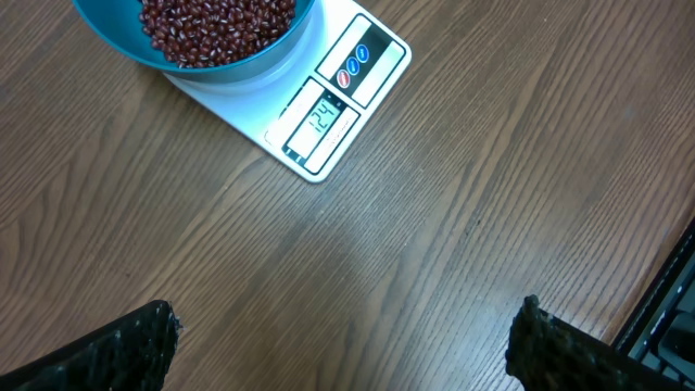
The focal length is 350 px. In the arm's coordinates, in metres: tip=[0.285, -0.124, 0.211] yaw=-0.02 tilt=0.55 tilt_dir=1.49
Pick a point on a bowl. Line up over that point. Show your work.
Bowl: at (112, 23)
Going straight down, the gripper lands at: (337, 257)
Error right in the picture ≈ -0.157 m
Error up in the picture ≈ 0.163 m
Picture right, in the arm's axes = (cos(yaw), sin(yaw)) = (cos(-0.02), sin(-0.02)) = (1.000, -0.020)
Picture up, in the arm's axes = (-sin(yaw), cos(yaw)) = (0.020, 1.000)
Move = error right × picture right + error up × picture up = -0.157 × (1.000, -0.020) + 0.163 × (0.020, 1.000) = (-0.154, 0.166) m
Goal = tip + move = (0.285, -0.124) + (-0.154, 0.166) = (0.131, 0.042) m
Length of the move = √((-0.154)² + 0.166²) = 0.226 m
Lined up to begin with (within 0.02 m)? 0.226 ≥ 0.02, so no
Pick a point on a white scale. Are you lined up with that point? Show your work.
White scale: at (300, 109)
Going straight down, the gripper lands at: (337, 257)
Error right in the picture ≈ -0.035 m
Error up in the picture ≈ 0.126 m
Picture right, in the arm's axes = (cos(yaw), sin(yaw)) = (cos(-0.02), sin(-0.02)) = (1.000, -0.020)
Picture up, in the arm's axes = (-sin(yaw), cos(yaw)) = (0.020, 1.000)
Move = error right × picture right + error up × picture up = -0.035 × (1.000, -0.020) + 0.126 × (0.020, 1.000) = (-0.032, 0.127) m
Goal = tip + move = (0.285, -0.124) + (-0.032, 0.127) = (0.253, 0.003) m
Length of the move = √((-0.032)² + 0.127²) = 0.131 m
Lined up (within 0.02 m)? 0.131 ≥ 0.02, so no
